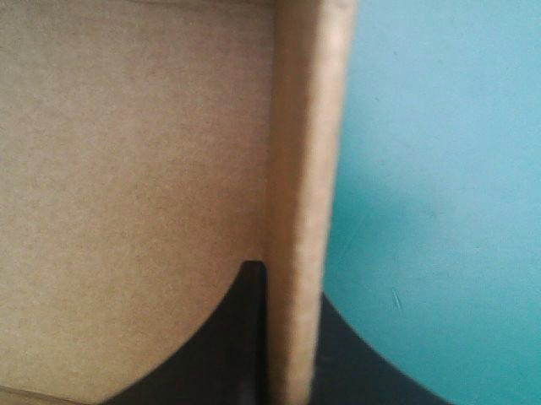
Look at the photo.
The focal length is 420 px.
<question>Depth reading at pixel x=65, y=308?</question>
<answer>Pixel x=65, y=308 sits about 0.165 meters away.</answer>
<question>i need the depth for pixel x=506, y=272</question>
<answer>Looks like 0.156 meters.</answer>
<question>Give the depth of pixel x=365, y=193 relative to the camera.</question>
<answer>Looks like 0.155 meters.</answer>
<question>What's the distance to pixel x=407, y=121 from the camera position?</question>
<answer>Roughly 0.150 meters.</answer>
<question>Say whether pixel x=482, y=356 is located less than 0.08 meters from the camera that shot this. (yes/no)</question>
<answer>no</answer>
